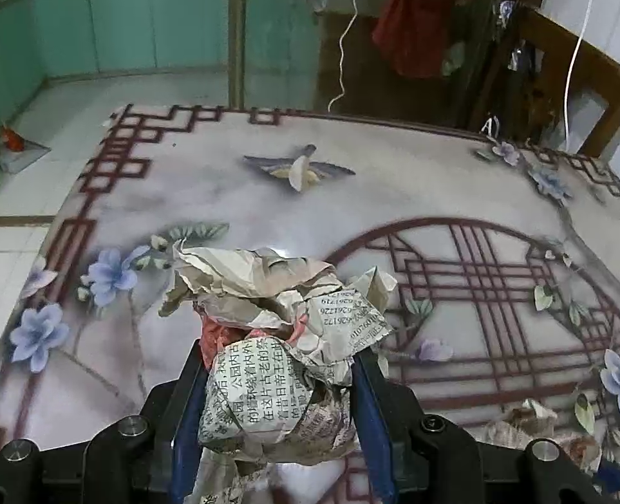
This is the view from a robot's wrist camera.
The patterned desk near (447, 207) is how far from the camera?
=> 18 inches
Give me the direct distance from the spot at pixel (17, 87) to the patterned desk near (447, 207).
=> 99 inches
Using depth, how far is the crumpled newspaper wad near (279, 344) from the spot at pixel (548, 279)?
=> 16 inches
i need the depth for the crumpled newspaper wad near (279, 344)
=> 4 inches
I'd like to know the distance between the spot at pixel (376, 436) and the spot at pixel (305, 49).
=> 44 inches
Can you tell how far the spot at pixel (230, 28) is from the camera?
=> 35 inches
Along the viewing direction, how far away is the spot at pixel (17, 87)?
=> 69 inches
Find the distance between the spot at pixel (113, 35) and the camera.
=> 79 inches
